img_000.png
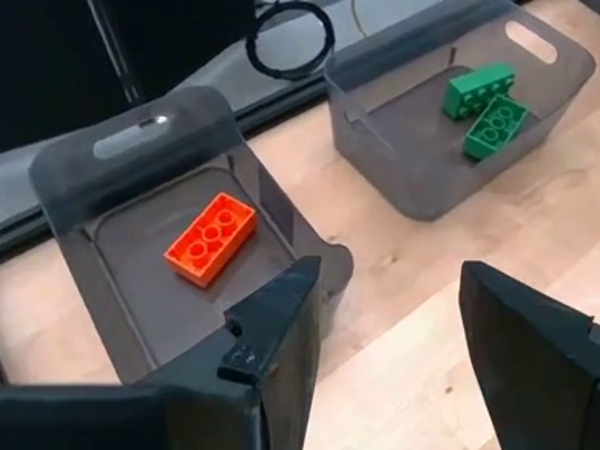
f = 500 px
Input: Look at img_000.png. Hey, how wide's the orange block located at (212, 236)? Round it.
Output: approximately 4 cm
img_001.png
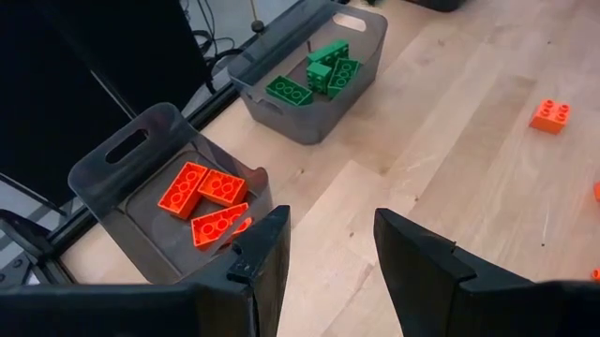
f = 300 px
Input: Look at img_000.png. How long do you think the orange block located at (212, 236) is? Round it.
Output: approximately 7 cm
